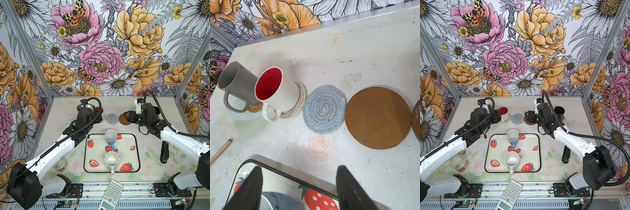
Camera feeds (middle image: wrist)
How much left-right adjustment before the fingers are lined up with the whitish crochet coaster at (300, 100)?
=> right: 0.9 centimetres
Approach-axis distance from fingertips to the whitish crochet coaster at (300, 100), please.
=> 26.4 centimetres
